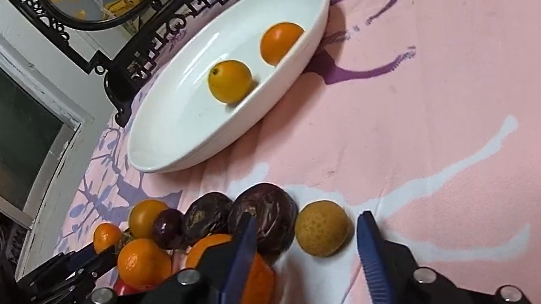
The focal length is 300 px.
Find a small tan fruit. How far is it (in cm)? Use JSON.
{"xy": [323, 227], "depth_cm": 12.6}
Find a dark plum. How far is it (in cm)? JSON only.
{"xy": [274, 212], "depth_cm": 14.8}
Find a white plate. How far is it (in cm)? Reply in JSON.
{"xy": [183, 126], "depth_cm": 29.5}
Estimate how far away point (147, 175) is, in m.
0.294
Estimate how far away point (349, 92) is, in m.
0.191
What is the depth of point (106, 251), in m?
0.210
